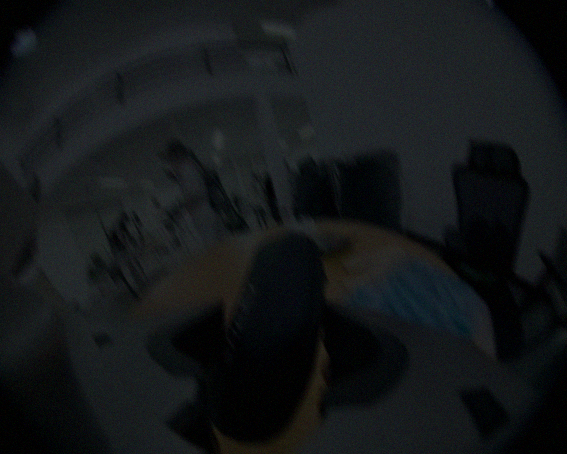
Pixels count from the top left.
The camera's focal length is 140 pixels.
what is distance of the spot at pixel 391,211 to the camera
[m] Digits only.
1.091

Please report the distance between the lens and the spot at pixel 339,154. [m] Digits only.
1.946

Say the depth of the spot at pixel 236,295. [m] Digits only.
0.338

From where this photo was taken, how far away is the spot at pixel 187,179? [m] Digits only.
1.012

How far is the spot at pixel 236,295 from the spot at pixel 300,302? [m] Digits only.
0.309

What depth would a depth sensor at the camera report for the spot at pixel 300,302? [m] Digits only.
0.093

